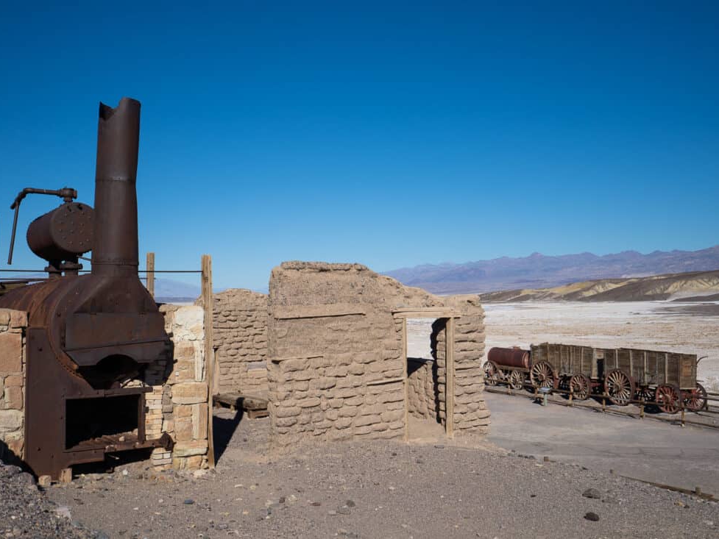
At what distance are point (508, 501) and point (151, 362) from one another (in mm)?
5220

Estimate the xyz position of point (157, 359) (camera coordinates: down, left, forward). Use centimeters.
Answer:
(130, 290, 863)

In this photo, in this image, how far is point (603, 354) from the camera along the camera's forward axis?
19056mm

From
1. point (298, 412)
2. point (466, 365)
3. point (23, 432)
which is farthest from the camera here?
point (466, 365)

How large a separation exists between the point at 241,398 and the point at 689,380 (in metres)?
12.1

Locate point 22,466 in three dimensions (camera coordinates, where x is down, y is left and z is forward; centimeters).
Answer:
(257, 439, 785)

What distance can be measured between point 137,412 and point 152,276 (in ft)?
11.4

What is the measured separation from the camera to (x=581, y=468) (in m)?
10.2

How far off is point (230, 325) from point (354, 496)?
8.37 m

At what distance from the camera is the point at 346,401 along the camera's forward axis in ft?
34.7

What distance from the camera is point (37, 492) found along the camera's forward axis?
573cm

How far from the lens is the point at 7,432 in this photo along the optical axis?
25.7ft

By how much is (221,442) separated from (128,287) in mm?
4533

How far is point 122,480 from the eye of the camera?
8352 millimetres

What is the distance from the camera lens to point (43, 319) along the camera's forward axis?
7872 mm

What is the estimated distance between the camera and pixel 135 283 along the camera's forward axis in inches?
325

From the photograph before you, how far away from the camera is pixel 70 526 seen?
513 centimetres

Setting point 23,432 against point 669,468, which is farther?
point 669,468

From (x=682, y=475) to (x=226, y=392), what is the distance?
10.4 metres

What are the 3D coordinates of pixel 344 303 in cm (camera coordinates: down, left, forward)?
(60, 26, 1074)

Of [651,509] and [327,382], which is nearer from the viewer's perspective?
[651,509]

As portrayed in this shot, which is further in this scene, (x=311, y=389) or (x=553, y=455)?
(x=553, y=455)

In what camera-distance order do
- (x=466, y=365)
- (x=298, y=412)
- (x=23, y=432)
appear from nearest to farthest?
(x=23, y=432), (x=298, y=412), (x=466, y=365)
